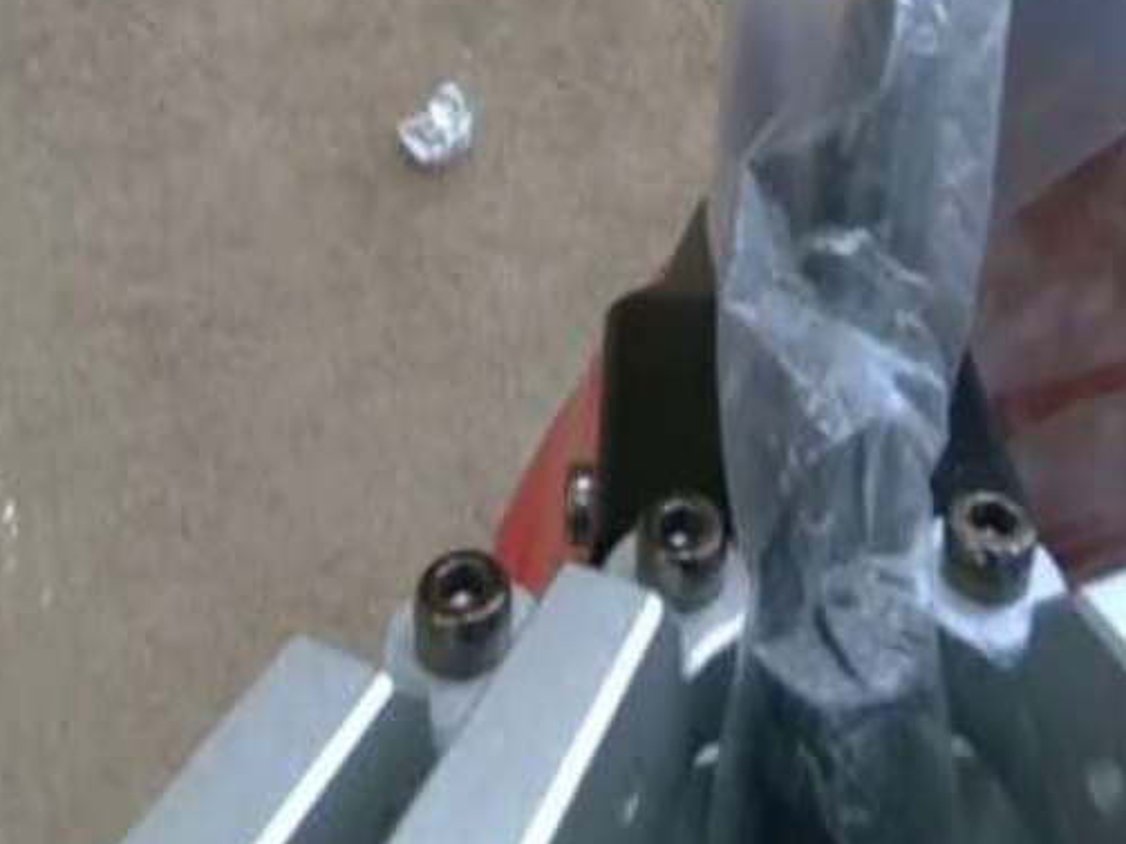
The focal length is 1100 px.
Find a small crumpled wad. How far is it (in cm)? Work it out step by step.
Pixel: (437, 122)
Opposite edges: (408, 160), (471, 103)
Size in the image = sqrt((471 - 408)^2 + (160 - 103)^2) = 85 px
True size: about 3.7 cm
Distance = focal length * true size / size in the image = 1100 * 3.7 / 85 = 47.9 cm
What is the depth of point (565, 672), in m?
0.08
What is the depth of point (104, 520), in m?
0.41
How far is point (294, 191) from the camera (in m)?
0.47
